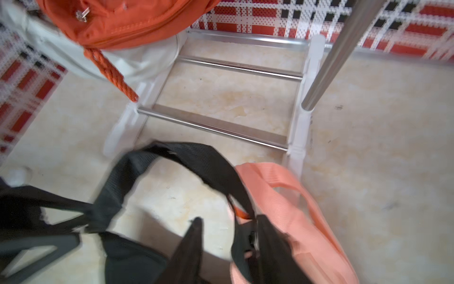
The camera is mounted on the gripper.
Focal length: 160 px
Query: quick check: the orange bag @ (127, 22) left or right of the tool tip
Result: left
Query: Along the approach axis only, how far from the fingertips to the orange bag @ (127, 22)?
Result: 156 mm
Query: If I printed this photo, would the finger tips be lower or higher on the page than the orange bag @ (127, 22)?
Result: lower
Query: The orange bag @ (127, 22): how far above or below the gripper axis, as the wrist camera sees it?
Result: up 119 mm
